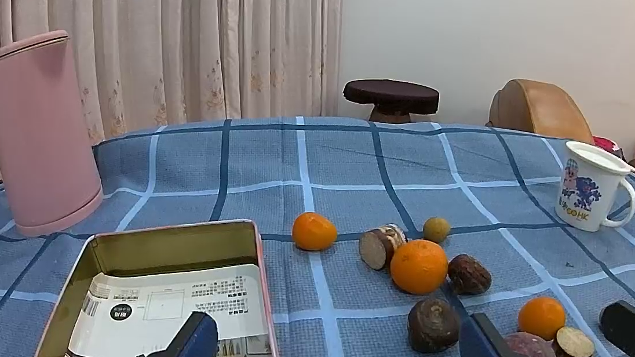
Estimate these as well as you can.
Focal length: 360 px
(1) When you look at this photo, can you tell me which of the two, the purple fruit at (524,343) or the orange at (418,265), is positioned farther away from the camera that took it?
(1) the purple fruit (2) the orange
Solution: 2
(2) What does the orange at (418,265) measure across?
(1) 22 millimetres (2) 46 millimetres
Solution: 2
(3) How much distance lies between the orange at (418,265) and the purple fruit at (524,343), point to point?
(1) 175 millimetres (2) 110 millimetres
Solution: 2
